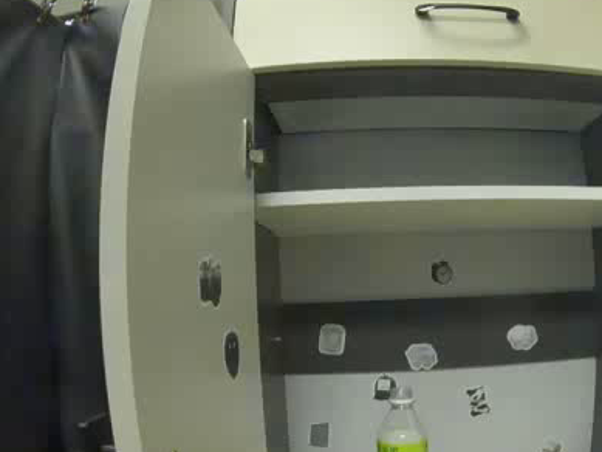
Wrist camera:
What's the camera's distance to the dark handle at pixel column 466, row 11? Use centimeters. Its depth is about 49 centimeters.
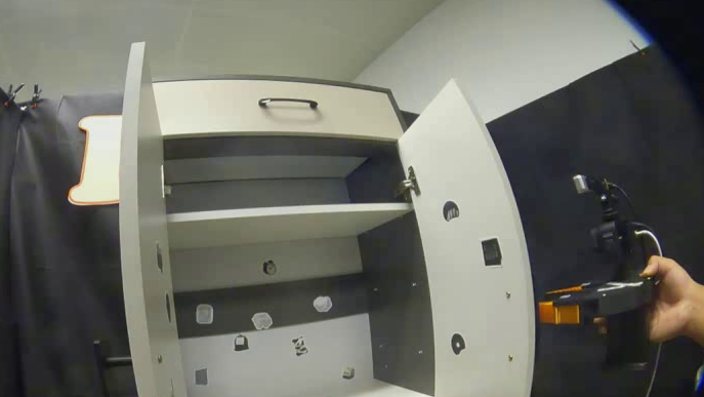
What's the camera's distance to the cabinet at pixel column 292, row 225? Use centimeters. Its depth is about 63 centimeters.
